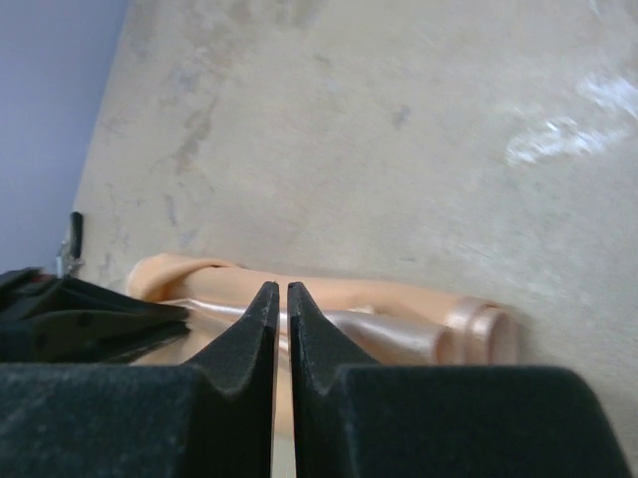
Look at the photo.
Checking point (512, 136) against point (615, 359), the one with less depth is point (615, 359).
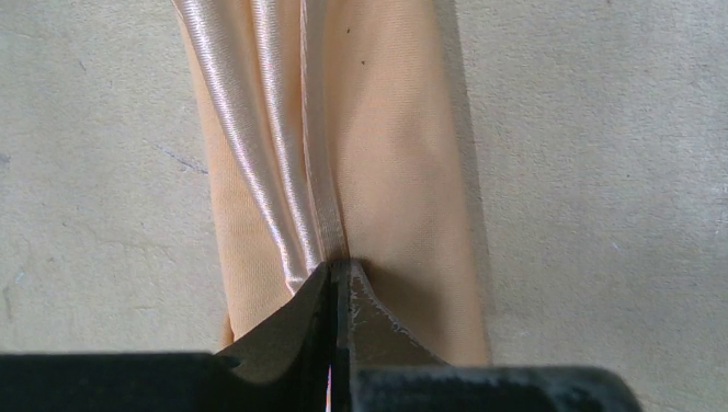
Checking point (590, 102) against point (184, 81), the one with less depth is point (590, 102).
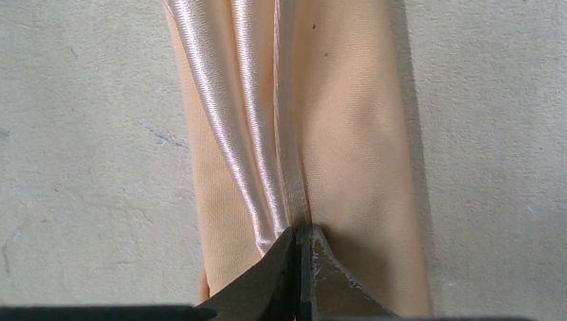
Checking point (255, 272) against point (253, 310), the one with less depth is point (253, 310).
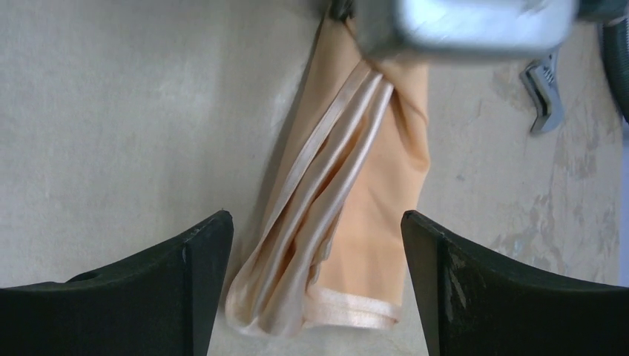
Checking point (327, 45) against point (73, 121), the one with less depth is point (73, 121).
